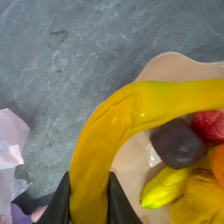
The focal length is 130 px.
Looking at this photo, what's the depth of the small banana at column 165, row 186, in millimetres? The small banana at column 165, row 186 sits about 184 mm away.
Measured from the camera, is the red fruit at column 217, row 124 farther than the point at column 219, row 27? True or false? False
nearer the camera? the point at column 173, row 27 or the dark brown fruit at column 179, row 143 The closer one is the dark brown fruit at column 179, row 143.
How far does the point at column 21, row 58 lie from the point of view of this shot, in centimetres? Maybe 23.7 cm.
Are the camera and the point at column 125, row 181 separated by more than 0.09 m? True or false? True
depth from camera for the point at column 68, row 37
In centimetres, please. About 22.7 cm.
